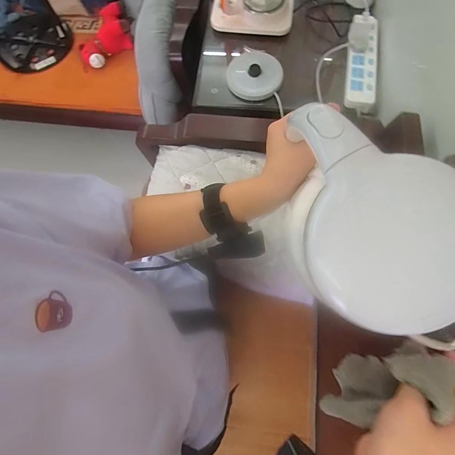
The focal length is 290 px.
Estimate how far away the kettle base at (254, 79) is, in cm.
79.6
